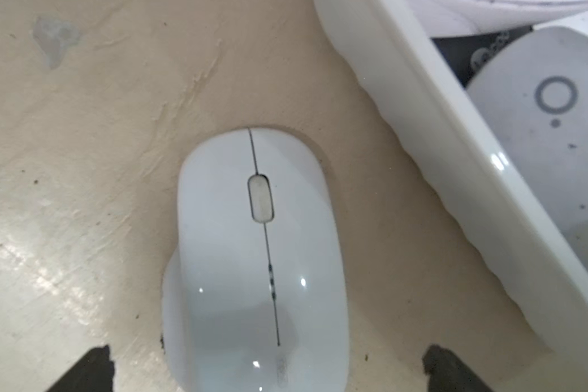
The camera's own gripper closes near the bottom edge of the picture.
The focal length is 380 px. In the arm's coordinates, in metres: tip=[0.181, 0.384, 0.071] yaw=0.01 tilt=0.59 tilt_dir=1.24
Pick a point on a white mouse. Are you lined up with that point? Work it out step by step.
White mouse: at (256, 312)
Spot straight below the gripper: (252, 332)
Error right in the image ≈ 0.001 m
Error up in the image ≈ 0.006 m
Image right, in the arm's axes = (cos(yaw), sin(yaw)) = (cos(0.01), sin(0.01)) = (1.000, 0.010)
Image up, in the arm's axes = (-sin(yaw), cos(yaw)) = (-0.010, 1.000)
Move = error right · image right + error up · image up = 0.001 · (1.000, 0.010) + 0.006 · (-0.010, 1.000) = (0.001, 0.006) m
Target = tip + move = (0.181, 0.384) + (0.001, 0.006) = (0.182, 0.390) m
Distance to move = √(0.001² + 0.006²) = 0.006 m
Lined up (within 0.02 m)? 0.006 < 0.02, so yes
